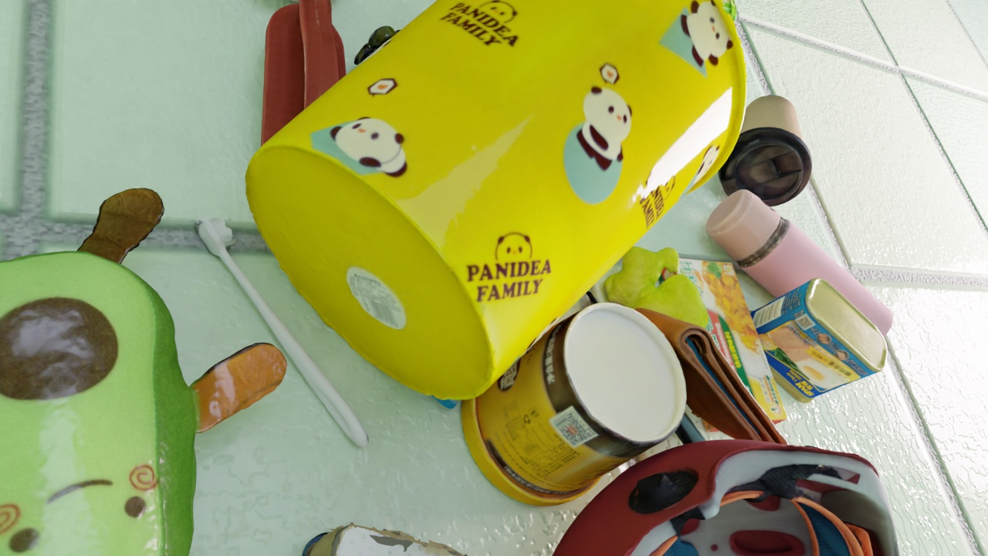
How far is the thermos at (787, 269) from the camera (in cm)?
71.9
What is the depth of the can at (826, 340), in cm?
65.5
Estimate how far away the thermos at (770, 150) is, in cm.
77.8
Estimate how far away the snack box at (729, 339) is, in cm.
63.6
